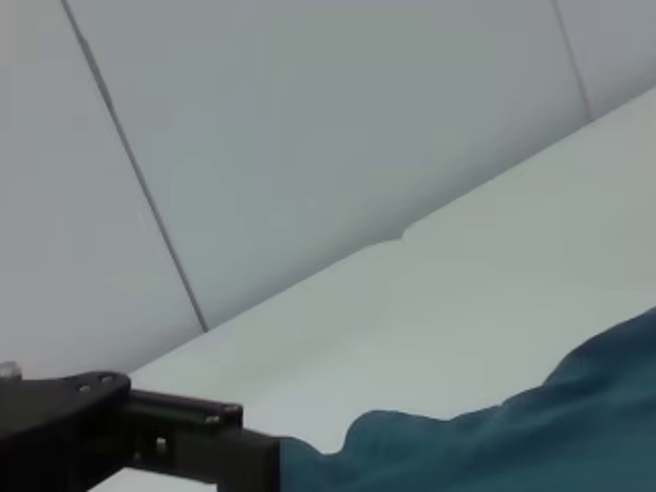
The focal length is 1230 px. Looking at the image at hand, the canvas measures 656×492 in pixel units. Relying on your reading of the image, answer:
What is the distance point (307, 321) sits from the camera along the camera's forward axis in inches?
33.27

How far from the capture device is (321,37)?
0.937 m

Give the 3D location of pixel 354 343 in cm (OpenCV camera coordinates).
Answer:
(1.7, 6.1, 77.4)

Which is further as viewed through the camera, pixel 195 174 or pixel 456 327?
pixel 195 174

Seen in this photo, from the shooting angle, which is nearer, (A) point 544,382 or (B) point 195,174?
(A) point 544,382

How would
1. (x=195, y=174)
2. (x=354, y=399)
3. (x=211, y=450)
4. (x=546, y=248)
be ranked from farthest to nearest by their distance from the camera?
(x=195, y=174), (x=546, y=248), (x=354, y=399), (x=211, y=450)

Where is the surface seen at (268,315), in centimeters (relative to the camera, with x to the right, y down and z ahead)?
(-4.3, 5.0, 89.1)

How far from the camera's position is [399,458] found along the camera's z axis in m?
0.587

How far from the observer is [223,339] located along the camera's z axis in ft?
2.889

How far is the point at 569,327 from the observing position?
2.217 ft

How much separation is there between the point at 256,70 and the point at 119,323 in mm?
213

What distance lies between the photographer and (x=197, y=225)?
0.916m

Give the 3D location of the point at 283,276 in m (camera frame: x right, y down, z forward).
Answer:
(-0.035, 0.024, 0.950)

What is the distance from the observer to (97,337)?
894mm

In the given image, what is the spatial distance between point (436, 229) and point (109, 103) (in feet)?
0.848

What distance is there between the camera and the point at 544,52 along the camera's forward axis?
1026 mm

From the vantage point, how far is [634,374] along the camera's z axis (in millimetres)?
582

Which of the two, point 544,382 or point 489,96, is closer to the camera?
point 544,382

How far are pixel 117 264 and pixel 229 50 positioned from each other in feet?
0.582

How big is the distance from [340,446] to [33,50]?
37.5 centimetres

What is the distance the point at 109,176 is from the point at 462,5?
0.318m

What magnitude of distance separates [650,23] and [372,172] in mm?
292

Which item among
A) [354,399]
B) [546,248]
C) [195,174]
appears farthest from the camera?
[195,174]
